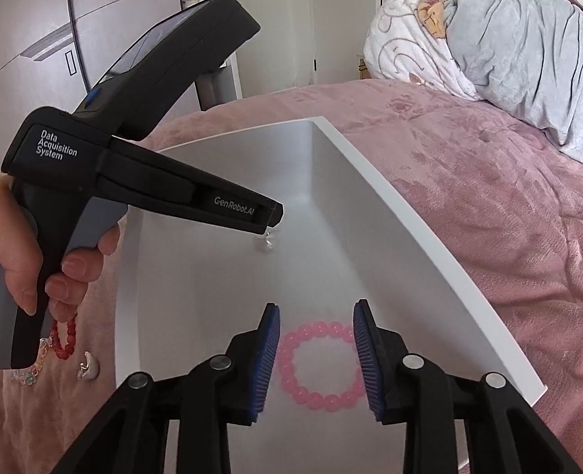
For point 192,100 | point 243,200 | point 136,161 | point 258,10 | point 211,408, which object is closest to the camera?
point 211,408

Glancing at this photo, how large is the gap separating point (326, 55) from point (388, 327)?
234.3 centimetres

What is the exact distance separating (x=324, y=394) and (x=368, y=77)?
4.561ft

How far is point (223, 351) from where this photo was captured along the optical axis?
0.208 metres

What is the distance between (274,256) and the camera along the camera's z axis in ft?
0.885

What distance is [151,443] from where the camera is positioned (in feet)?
0.172

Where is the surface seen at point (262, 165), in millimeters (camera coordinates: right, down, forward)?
(-30, -73, 282)

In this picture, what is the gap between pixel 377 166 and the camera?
0.354m

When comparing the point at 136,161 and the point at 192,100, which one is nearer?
the point at 136,161

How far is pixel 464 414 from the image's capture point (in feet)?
0.192

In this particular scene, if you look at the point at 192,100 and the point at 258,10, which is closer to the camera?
the point at 192,100

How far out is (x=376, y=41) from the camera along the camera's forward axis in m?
0.615

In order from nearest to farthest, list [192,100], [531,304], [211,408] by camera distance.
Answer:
[211,408] < [531,304] < [192,100]

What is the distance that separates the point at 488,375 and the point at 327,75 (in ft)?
8.028

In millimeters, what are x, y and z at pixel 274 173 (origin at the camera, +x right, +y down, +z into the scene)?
(-19, -68, 292)

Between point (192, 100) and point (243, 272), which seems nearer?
point (243, 272)

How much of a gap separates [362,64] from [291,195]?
49.15 inches

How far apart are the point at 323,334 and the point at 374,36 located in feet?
2.579

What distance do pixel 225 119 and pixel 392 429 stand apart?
47.2cm

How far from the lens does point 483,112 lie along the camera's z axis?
1.661ft

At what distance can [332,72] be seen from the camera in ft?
6.514

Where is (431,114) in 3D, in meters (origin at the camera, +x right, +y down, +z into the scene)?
(0.282, -0.253, 0.478)

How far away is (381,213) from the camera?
0.580ft
